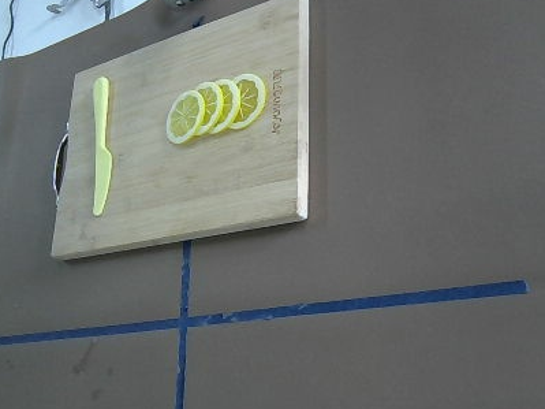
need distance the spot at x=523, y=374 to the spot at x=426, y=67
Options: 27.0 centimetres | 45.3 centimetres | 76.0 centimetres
27.0 centimetres
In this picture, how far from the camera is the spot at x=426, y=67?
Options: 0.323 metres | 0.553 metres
0.553 metres
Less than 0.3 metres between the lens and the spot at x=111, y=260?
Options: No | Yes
No
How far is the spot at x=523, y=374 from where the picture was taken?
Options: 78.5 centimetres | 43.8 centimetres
43.8 centimetres
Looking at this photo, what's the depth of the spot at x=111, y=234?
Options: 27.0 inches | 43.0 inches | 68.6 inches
27.0 inches
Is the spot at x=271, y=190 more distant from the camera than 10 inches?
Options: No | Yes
Yes
